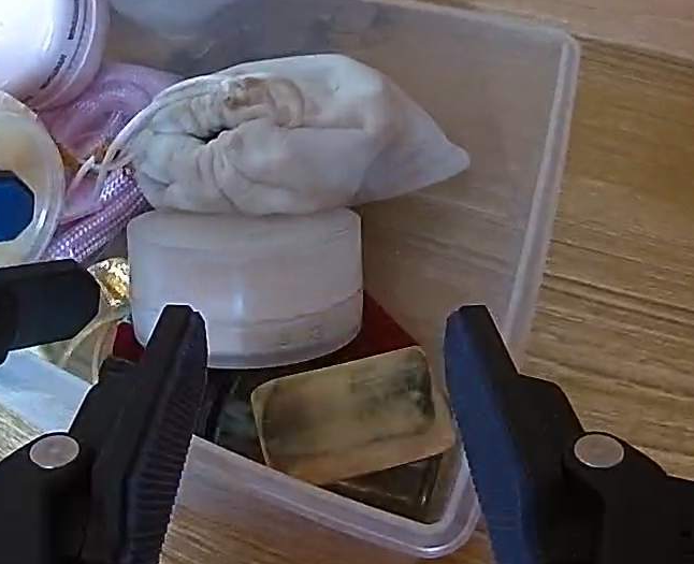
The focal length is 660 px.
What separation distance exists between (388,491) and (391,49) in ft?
0.490

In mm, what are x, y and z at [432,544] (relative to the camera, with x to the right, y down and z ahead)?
(15, 46, 108)

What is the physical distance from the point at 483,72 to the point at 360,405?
5.00 inches

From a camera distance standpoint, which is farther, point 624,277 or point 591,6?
point 591,6

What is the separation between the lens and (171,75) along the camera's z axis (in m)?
0.250

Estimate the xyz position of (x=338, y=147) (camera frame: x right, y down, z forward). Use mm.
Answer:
(-2, -36, 175)

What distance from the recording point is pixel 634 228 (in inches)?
9.44

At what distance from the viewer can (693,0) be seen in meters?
0.274

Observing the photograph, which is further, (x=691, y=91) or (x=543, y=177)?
(x=691, y=91)

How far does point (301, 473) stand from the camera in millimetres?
135

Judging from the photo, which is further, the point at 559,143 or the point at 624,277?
the point at 624,277

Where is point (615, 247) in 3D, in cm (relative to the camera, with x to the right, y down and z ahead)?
(10.0, -1.0, 23.5)

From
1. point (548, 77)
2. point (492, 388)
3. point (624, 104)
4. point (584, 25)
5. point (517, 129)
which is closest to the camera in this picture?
point (492, 388)

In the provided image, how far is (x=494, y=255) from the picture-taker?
0.234 metres

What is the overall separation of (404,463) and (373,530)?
28 mm

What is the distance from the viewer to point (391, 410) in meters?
0.140

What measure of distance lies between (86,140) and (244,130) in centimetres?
9.4

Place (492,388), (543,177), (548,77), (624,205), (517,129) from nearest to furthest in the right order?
(492,388)
(543,177)
(548,77)
(517,129)
(624,205)

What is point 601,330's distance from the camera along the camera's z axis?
0.215 meters

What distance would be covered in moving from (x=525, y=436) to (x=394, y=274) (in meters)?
0.146

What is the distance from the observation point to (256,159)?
6.91 inches

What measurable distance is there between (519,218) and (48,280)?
6.79 inches

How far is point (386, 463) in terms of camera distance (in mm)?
136
